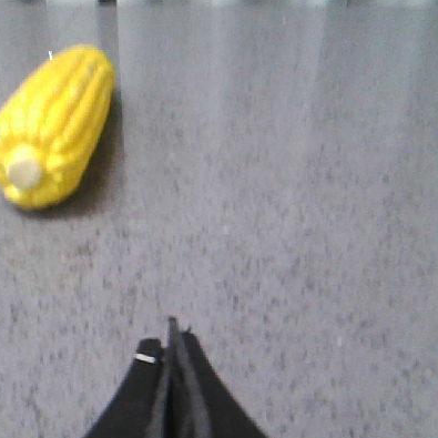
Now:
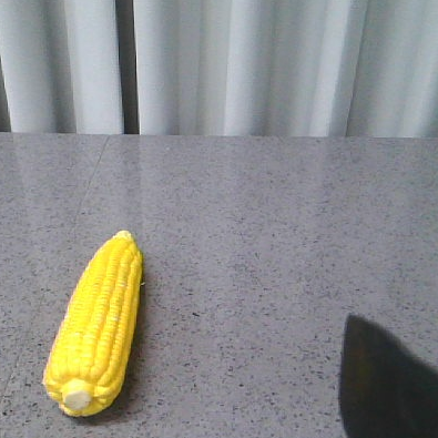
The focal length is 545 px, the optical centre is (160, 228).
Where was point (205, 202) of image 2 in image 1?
[191, 51]
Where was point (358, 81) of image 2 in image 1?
out of view
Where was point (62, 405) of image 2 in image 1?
[6, 185]
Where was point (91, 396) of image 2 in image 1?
[43, 168]
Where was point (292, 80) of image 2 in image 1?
out of view
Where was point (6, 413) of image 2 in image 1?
out of view
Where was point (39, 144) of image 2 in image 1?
[2, 10]
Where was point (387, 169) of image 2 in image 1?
[395, 27]
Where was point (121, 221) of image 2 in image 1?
hidden
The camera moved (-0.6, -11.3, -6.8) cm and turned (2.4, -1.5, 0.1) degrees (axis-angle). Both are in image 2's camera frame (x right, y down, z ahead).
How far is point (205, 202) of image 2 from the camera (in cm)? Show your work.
In image 1: (191, 51)
Lens distortion: small
Corrected for the turn = (191, 51) rotated by (-2.4, 1.5, -0.1) degrees = (205, 76)
Shift in y = 76 - 202 = -126 px
Pixels from centre = 76 - 228 = -152 px
Depth = (focal length * move down - pixels from centre * move ahead) / shift = (545 * (-11.3) - (-152) * (-6.8)) / (-126) = (-6158.5 - 1033.6) / (-126) = -7192.1 / (-126) = 57.1 cm
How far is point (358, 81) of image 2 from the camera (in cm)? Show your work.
In image 1: out of view, so can't triangulate
Depth by eye ~ 70.2 cm
